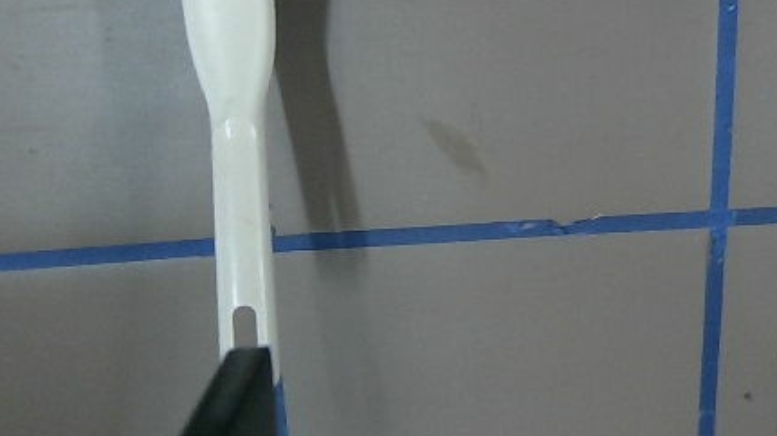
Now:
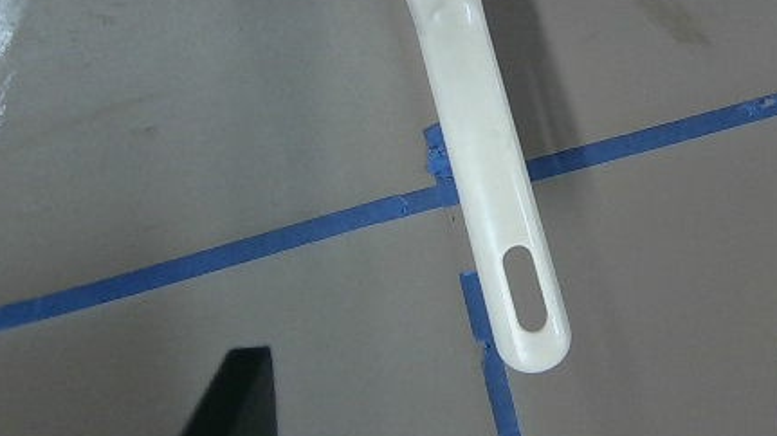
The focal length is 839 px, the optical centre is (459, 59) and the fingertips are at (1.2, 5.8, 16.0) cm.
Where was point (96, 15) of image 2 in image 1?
[5, 61]
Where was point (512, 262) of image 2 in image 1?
[239, 317]
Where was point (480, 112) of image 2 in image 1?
[241, 203]
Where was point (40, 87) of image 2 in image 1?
out of view
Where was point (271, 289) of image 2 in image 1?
[104, 289]
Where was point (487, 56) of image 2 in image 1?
[255, 163]
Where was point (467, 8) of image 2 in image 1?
[248, 124]
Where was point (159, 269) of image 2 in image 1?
[24, 256]
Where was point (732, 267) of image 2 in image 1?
[480, 351]
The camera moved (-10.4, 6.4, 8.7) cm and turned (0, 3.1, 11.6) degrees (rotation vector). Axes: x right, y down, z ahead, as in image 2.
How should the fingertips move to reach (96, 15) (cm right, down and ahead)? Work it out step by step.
Match in image 1: (5, 61)
Lens distortion: small
Without the rotation = (5, 61) rotated by (0, -3.1, -11.6) degrees = (-45, 160)
Parallax in y = 160 - 15 = 145 px
Pixels from centre = 160 - 59 = 101 px
Depth = (focal length * move down - pixels from centre * move ahead) / parallax = (839 * 6.4 - 101 * 8.7) / 145 = (5369.6 - 878.7) / 145 = 4490.9 / 145 = 31.0 cm
Right of the camera = (x - centre x) * depth / focal length = (96 - 459) * 31.0 / 839 = -13.4 cm
Down from the camera = (y - centre y) * depth / focal length = (15 - 59) * 31.0 / 839 = -1.6 cm
Offset = (right, down, depth) - fingertips = (-13.4, -1.6, 31.0) - (1.2, 5.8, 16.0) = (-14.6, -7.4, 15.0) cm
Between the fingers? no
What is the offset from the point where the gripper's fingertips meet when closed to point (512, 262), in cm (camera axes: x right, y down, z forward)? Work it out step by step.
Match in image 1: (239, 317)
Lens distortion: small
Without the rotation = (239, 317) rotated by (0, -3.1, -11.6) degrees = (248, 365)
Parallax in x = 248 - 512 = -264 px
Pixels from centre = 248 - 459 = -211 px
Depth = (focal length * move right - pixels from centre * move ahead) / parallax = (839 * (-10.4) - (-211) * 8.7) / (-264) = (-8725.6 - (-1835.7)) / (-264) = -6889.9 / (-264) = 26.1 cm
Right of the camera = (x - centre x) * depth / focal length = (512 - 459) * 26.1 / 839 = 1.6 cm
Down from the camera = (y - centre y) * depth / focal length = (262 - 59) * 26.1 / 839 = 6.3 cm
Offset = (right, down, depth) - fingertips = (1.6, 6.3, 26.1) - (1.2, 5.8, 16.0) = (0.4, 0.5, 10.1) cm
Between the fingers? no
